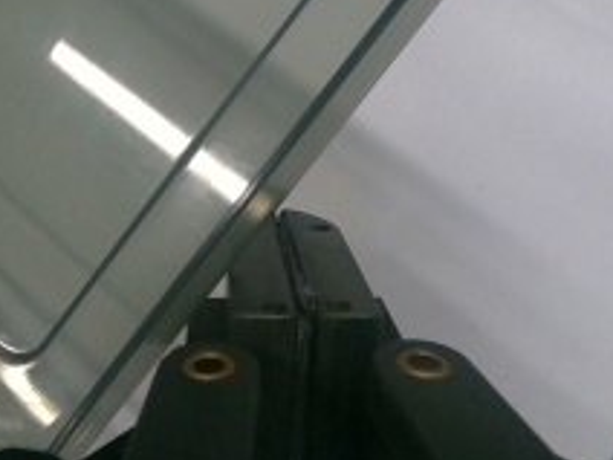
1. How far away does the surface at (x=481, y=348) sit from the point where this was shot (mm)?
132 mm
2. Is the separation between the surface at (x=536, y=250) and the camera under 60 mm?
No
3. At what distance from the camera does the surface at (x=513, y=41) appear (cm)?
15.8 cm
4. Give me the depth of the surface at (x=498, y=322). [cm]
13.4 cm
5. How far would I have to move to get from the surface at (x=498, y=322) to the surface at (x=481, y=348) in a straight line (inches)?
0.3 in
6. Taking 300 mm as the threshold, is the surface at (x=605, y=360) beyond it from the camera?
No
